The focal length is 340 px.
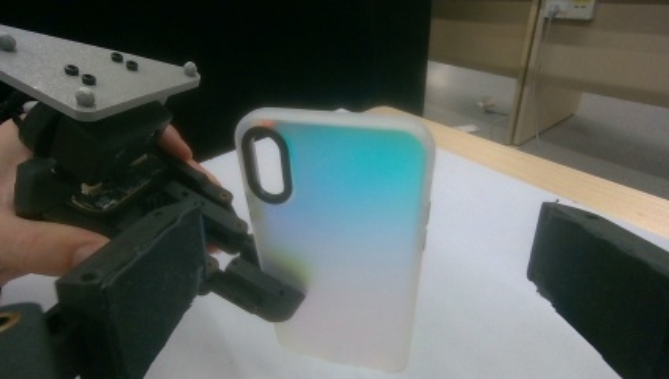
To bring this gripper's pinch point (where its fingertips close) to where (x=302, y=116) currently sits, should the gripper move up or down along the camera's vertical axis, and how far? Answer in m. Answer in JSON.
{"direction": "up", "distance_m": 0.033}

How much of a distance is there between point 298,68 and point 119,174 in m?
1.143

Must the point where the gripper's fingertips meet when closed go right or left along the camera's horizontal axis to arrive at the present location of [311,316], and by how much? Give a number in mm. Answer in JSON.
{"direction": "left", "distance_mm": 20}

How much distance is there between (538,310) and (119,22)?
0.858 meters

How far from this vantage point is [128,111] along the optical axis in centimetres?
14.0

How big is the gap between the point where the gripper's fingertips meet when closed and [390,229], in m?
0.029

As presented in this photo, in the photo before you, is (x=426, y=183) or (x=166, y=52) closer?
(x=426, y=183)

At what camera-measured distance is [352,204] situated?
134 millimetres

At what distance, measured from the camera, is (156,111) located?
0.149m

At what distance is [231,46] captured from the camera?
0.963 m

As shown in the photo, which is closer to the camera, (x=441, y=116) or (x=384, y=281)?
(x=384, y=281)

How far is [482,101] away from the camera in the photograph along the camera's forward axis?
2186 millimetres

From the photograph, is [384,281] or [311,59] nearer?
[384,281]

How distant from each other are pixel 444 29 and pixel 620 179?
3.461ft

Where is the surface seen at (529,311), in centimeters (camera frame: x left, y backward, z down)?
(-14.5, -25.4, 9.1)

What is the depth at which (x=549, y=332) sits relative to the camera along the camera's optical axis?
239 millimetres

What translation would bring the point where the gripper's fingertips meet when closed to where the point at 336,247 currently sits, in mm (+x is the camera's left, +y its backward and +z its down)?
(8, -35, 18)

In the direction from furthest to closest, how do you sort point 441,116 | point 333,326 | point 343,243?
1. point 441,116
2. point 333,326
3. point 343,243

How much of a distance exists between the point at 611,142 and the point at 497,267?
183.8cm

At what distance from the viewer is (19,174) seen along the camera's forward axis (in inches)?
5.30

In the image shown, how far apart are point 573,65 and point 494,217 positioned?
1.403m

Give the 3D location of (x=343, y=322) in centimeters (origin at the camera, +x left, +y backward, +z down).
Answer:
(-0.4, -17.1, 6.6)

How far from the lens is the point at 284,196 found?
13.9cm

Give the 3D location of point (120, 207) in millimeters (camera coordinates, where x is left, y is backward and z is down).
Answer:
(96, -153, 8)

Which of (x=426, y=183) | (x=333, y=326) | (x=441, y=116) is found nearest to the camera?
(x=426, y=183)

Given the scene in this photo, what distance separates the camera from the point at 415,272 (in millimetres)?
145

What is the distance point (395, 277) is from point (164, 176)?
12.8 cm
